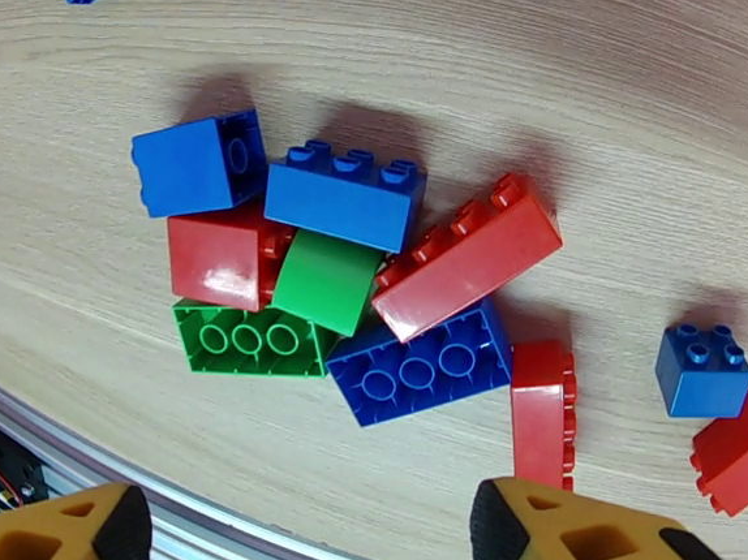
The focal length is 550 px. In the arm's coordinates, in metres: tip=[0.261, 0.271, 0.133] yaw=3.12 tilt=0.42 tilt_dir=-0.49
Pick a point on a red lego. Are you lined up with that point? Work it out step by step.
Red lego: pixel (493, 241)
Going straight down, the gripper lands at: (419, 314)
Error right in the image ≈ 0.021 m
Error up in the image ≈ 0.027 m
Image right, in the arm's axes = (cos(yaw), sin(yaw)) = (cos(3.12), sin(3.12)) = (-1.000, 0.022)
Image up, in the arm's axes = (-sin(yaw), cos(yaw)) = (-0.022, -1.000)
Move = error right * image right + error up * image up = 0.021 * (-1.000, 0.022) + 0.027 * (-0.022, -1.000) = (-0.022, -0.027) m
New position = tip + move = (0.261, 0.271) + (-0.022, -0.027) = (0.239, 0.244) m
Distance to move = sqrt((-0.022)^2 + (-0.027)^2) = 0.035 m
Lined up (within 0.02 m)? 0.035 >= 0.02, so no
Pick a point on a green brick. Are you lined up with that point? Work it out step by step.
Green brick: pixel (323, 288)
Going straight down, the gripper lands at: (419, 314)
Error right in the image ≈ -0.033 m
Error up in the image ≈ 0.004 m
Image right, in the arm's axes = (cos(yaw), sin(yaw)) = (cos(3.12), sin(3.12)) = (-1.000, 0.022)
Image up, in the arm's axes = (-sin(yaw), cos(yaw)) = (-0.022, -1.000)
Move = error right * image right + error up * image up = -0.033 * (-1.000, 0.022) + 0.004 * (-0.022, -1.000) = (0.033, -0.005) m
New position = tip + move = (0.261, 0.271) + (0.033, -0.005) = (0.294, 0.266) m
Distance to move = sqrt(0.033^2 + (-0.005)^2) = 0.033 m
Lined up (within 0.02 m)? 0.033 >= 0.02, so no
